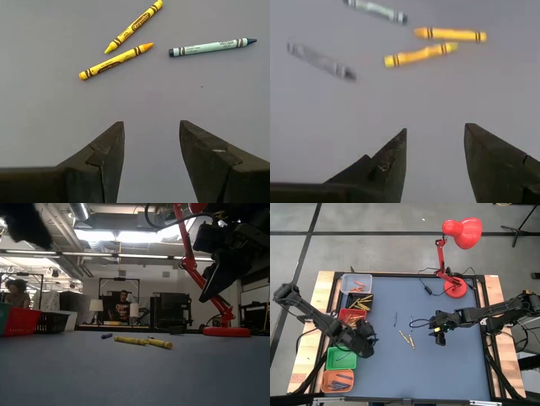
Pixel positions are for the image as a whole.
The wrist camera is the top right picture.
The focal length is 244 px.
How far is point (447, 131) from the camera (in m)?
0.262
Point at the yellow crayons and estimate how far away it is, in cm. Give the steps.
Pixel: (429, 53)
Opposite edges: (384, 63), (458, 45)
Span in pixels = √((458 − 384)² + (63 − 45)²) = 76 px
Physical span ≈ 9.5 cm
Distance from the camera = focal length × physical span / span in pixels = 244 × 9.5 / 76 = 30.5 cm
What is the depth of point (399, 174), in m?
0.076
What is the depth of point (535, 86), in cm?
28.8
